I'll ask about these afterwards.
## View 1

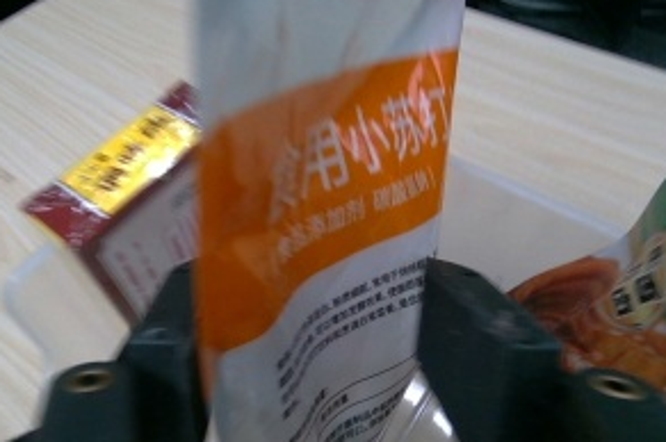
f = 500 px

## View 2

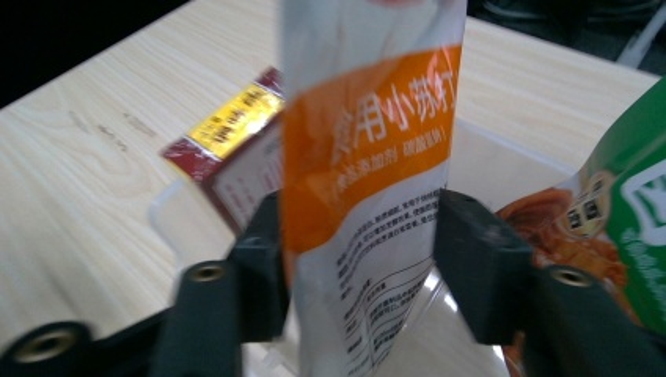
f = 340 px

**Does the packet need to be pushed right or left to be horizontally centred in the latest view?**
Left

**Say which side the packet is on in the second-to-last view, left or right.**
Right

